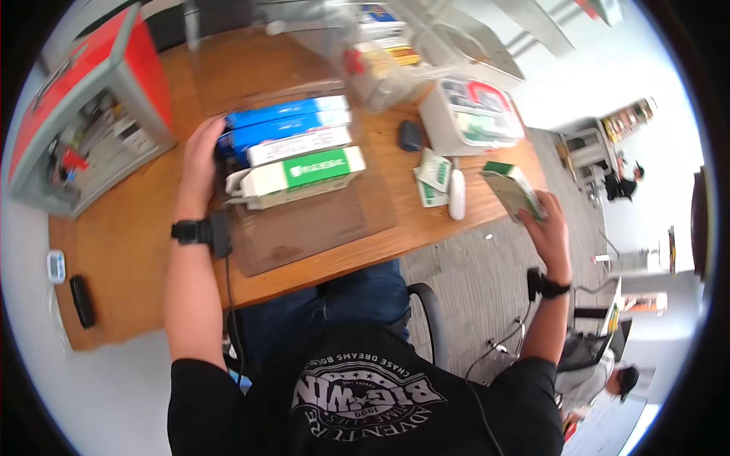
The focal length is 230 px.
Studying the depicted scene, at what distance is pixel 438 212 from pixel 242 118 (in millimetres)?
402

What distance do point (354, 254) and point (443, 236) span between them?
19.9cm

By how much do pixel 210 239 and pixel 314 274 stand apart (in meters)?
0.177

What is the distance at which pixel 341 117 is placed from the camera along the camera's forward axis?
1.030 feet

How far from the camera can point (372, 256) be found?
41.9 centimetres

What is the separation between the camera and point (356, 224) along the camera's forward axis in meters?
0.410

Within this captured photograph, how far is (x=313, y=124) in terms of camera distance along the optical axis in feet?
0.986

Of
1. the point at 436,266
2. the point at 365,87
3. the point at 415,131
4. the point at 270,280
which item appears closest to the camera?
the point at 270,280

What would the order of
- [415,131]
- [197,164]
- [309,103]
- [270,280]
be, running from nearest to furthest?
1. [197,164]
2. [309,103]
3. [270,280]
4. [415,131]

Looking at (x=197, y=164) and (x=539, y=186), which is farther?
(x=539, y=186)

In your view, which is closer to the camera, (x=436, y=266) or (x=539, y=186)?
(x=539, y=186)

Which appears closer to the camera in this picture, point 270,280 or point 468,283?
point 270,280

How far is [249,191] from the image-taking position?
0.273m

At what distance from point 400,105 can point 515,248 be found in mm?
1702

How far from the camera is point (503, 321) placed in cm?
143.9

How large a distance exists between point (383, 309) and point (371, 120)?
414 millimetres

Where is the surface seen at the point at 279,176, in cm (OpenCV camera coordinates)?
(-9.1, -5.8, 27.6)

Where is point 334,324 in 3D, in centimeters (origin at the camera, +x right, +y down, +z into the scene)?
(-3.8, 20.5, 44.3)

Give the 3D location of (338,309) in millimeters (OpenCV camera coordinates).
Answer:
(-33, 190, 491)

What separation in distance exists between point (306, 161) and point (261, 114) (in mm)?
95

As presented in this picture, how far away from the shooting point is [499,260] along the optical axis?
1499mm

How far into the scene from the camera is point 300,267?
368 millimetres

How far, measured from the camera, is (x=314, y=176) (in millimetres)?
294
